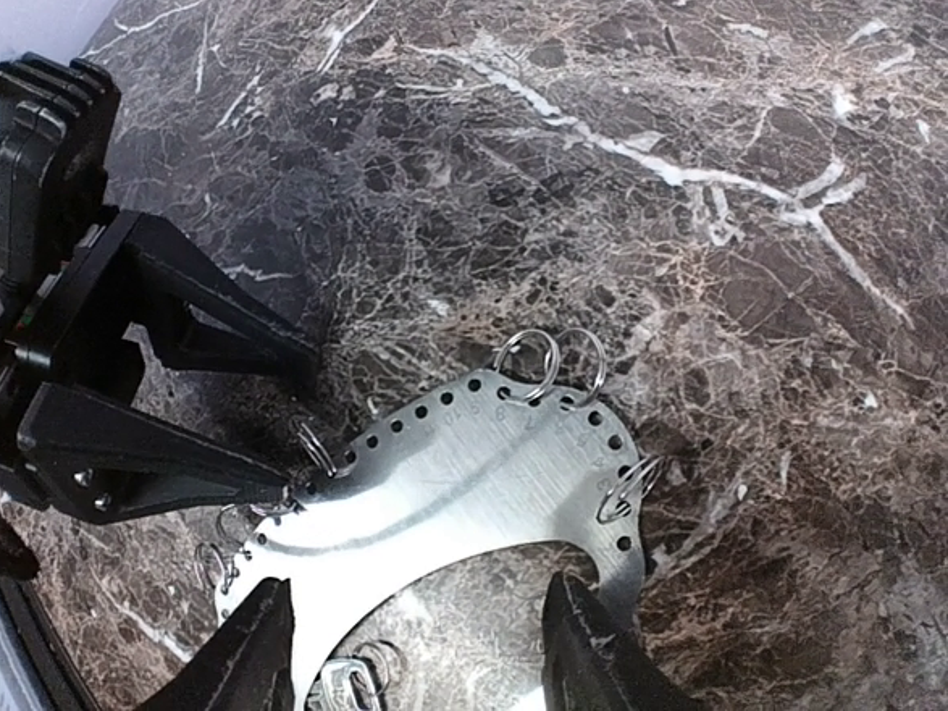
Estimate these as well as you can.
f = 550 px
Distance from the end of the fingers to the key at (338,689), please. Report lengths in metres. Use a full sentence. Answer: From the fingertips, the distance to the key at (338,689) comes to 0.097 metres.
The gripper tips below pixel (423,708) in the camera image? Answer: No.
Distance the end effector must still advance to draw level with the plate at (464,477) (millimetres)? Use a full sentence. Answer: Along the tool axis, the plate at (464,477) sits beyond the tool tip by 63 millimetres.
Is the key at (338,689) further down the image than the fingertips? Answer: Yes.
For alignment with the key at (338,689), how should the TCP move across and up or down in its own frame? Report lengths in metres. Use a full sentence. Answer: To line the gripper up with the key at (338,689) in its own frame, it should move 0.026 metres to the left and 0.090 metres down.
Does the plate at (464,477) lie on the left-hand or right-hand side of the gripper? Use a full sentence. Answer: Compared with the jaws, the plate at (464,477) is off to the right.
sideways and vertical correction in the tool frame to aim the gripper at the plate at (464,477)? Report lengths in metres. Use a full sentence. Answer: In gripper coordinates, pointing the fingers straight at the plate at (464,477) calls for a shift of 0.014 metres to the right and 0.022 metres down.
